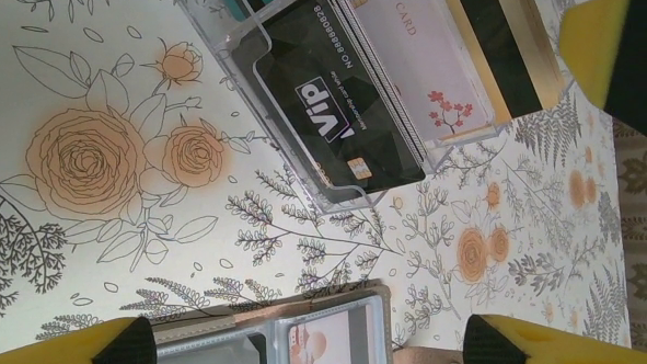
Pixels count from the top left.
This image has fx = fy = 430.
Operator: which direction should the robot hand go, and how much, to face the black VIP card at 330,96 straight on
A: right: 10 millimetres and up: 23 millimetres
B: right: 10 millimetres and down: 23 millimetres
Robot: A
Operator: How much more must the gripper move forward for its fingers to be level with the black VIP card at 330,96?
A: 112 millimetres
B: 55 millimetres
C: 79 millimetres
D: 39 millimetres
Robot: A
